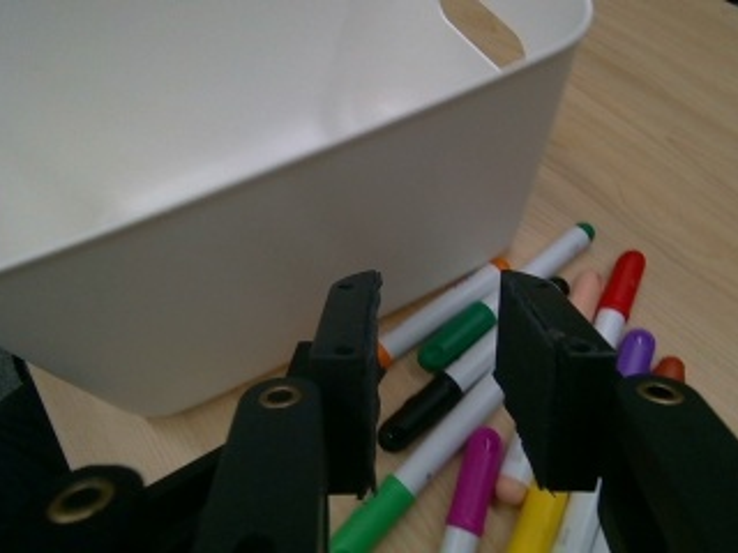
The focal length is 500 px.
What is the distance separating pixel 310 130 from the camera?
1.172 ft

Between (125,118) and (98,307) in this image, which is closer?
(98,307)

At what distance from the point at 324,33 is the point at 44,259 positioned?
246 mm

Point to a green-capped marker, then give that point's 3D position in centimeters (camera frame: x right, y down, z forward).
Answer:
(460, 335), at (4.7, 3.0, 25.7)

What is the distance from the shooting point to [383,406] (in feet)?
0.83

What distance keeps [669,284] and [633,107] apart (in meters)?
0.15

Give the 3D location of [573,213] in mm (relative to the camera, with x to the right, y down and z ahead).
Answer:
(130, -40, 313)

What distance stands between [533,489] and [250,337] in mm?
141

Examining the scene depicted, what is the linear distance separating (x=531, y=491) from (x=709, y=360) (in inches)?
4.95

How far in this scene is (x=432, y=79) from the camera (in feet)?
1.02

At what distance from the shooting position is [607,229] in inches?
11.98

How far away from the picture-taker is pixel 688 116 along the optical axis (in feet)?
1.16

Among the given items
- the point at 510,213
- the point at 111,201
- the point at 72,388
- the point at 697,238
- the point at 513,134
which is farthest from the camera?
the point at 111,201

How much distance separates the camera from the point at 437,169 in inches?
7.36

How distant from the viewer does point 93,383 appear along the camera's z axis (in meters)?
0.20

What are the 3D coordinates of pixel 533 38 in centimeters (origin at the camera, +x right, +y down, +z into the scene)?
(7.5, -10.8, 22.2)

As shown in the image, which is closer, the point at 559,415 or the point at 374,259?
the point at 559,415

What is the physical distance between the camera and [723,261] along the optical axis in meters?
0.29
